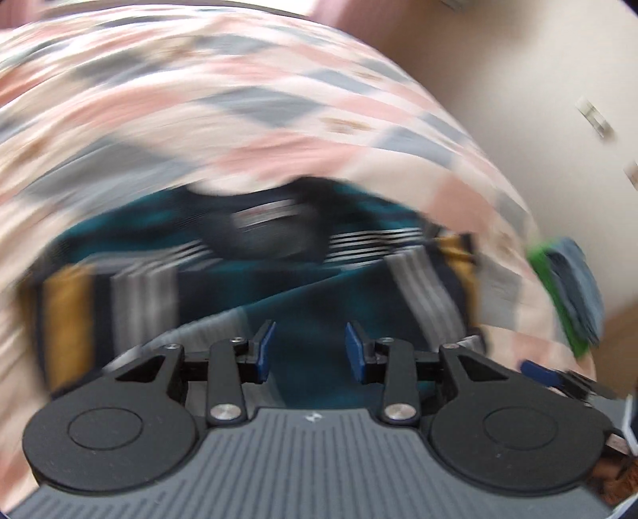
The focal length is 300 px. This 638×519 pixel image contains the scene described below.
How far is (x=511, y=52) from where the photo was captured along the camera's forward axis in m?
1.108

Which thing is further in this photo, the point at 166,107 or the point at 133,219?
the point at 166,107

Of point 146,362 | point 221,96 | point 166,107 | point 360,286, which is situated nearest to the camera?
point 146,362

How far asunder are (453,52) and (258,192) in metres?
1.873

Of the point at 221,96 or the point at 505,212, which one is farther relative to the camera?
the point at 505,212

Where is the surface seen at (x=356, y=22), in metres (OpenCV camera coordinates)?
(0.244, -1.341, 1.324)

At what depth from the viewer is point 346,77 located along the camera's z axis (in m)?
0.635

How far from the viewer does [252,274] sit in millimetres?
244

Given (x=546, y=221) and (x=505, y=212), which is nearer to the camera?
(x=505, y=212)

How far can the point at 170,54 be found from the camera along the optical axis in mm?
433

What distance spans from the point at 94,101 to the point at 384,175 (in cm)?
43.6

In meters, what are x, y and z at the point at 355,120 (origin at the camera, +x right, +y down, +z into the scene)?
(0.072, -0.233, 0.481)

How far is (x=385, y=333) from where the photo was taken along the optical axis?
0.277 meters

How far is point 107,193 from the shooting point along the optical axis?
0.817 ft

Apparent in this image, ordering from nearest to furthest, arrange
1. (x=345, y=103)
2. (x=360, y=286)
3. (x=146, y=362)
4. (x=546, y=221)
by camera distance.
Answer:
(x=146, y=362)
(x=360, y=286)
(x=345, y=103)
(x=546, y=221)

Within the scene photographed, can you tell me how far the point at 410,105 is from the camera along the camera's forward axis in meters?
0.659

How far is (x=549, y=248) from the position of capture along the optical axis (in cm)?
49.3

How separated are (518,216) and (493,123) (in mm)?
1184

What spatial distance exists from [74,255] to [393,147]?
0.446 m

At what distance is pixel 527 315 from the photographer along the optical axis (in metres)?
0.409

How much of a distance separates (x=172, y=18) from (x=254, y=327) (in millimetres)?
776

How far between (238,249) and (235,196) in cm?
7.4

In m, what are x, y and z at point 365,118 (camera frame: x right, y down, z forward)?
(0.092, -0.246, 0.497)
